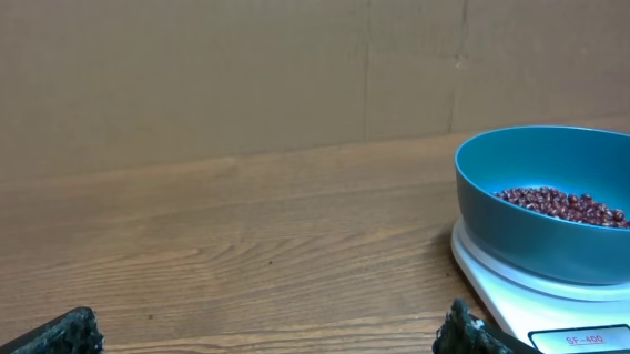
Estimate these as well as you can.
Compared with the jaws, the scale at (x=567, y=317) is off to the right.
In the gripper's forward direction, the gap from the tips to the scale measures 0.121 m.
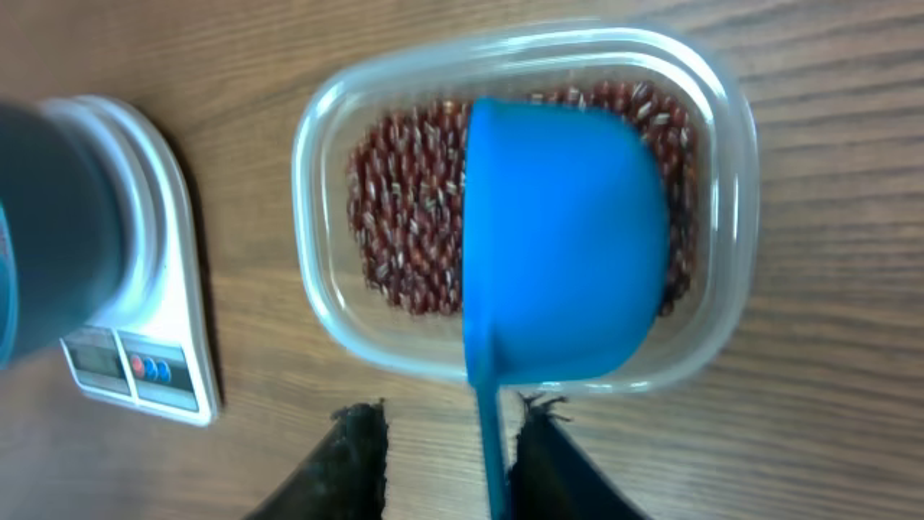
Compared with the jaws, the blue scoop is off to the right.
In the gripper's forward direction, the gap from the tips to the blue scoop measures 0.039 m.
